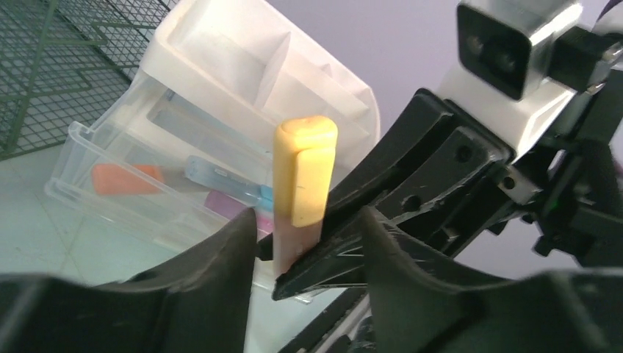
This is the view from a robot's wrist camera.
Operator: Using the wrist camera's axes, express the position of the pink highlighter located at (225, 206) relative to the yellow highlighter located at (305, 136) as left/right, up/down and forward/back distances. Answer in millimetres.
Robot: 74 left, 39 down and 168 forward
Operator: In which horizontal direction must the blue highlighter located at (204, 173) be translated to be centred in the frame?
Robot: right
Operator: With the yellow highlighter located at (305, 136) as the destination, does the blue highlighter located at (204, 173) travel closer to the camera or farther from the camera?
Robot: closer
